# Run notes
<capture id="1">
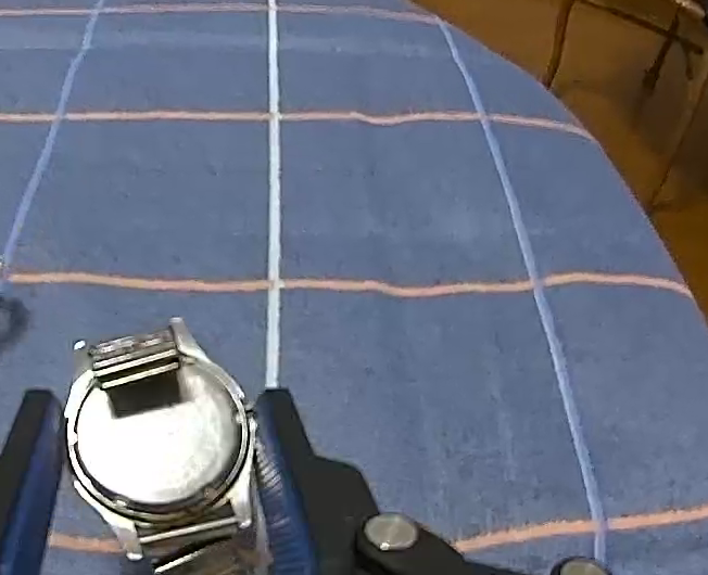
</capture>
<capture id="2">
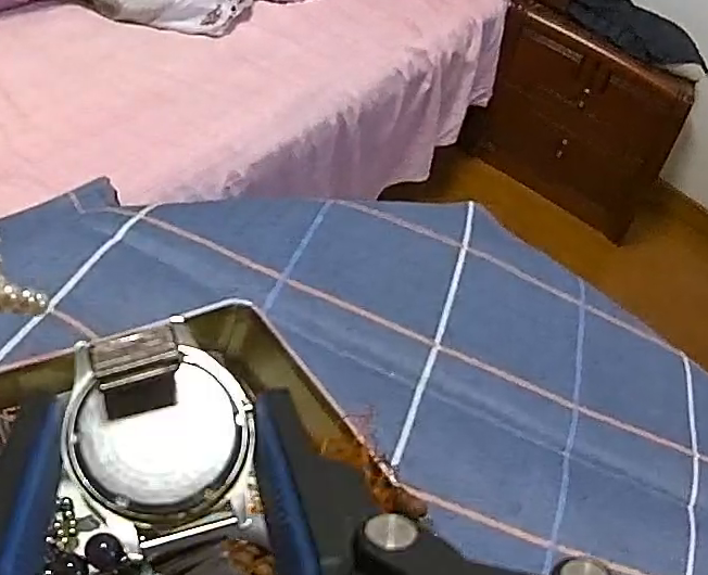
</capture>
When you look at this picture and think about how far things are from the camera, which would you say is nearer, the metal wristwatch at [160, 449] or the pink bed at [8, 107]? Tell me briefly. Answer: It looks like the metal wristwatch is nearer.
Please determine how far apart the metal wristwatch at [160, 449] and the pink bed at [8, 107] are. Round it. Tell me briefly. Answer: It comes to 68 centimetres.
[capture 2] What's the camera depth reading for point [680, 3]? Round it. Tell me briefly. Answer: Estimated at 168 centimetres.
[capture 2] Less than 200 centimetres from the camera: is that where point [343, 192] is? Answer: yep
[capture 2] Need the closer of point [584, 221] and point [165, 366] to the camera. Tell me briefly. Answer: Point [165, 366], I think.
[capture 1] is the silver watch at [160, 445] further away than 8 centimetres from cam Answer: yep
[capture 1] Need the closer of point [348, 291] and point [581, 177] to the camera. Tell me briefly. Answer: That's point [348, 291].
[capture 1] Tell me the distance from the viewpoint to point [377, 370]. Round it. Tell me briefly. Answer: About 20 centimetres.
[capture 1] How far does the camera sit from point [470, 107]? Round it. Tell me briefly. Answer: Around 28 centimetres.
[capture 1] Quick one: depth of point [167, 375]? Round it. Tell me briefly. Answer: I'd estimate 12 centimetres.
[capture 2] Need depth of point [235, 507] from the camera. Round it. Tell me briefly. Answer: Its depth is about 11 centimetres.
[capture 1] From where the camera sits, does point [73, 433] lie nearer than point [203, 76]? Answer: yep
